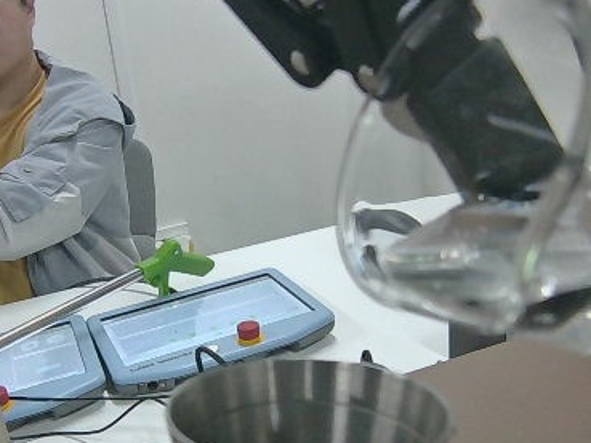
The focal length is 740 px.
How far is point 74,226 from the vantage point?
118.6cm

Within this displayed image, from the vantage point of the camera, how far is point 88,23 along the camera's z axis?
7.702ft

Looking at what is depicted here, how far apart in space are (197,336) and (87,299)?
0.505 ft

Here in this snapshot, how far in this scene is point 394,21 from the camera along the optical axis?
151 millimetres

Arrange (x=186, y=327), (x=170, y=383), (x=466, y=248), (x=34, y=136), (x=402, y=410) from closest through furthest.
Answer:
(x=466, y=248) < (x=402, y=410) < (x=170, y=383) < (x=186, y=327) < (x=34, y=136)

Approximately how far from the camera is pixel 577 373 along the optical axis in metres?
0.654

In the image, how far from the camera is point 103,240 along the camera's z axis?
125.9cm

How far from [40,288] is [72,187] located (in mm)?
186

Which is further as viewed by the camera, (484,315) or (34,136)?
(34,136)

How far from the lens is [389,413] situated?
0.235m

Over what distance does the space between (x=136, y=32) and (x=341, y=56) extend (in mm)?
2384

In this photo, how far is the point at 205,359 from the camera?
0.891m

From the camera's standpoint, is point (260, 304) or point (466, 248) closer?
point (466, 248)

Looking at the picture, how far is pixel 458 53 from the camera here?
0.140 m

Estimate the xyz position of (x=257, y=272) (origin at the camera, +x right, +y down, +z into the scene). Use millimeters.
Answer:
(-59, 78, 1135)

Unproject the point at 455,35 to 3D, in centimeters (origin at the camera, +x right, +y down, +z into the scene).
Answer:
(2.8, -3.3, 13.7)

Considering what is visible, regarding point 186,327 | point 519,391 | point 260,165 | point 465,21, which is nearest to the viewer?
point 465,21

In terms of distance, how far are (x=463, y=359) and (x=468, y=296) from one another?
55.7cm

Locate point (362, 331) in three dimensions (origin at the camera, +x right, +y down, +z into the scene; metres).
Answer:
(0.089, 0.147, 0.988)

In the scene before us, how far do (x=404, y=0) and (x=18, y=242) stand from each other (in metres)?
1.086

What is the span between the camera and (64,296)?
3.889 feet

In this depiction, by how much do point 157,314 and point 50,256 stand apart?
0.930 feet

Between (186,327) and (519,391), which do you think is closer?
(519,391)
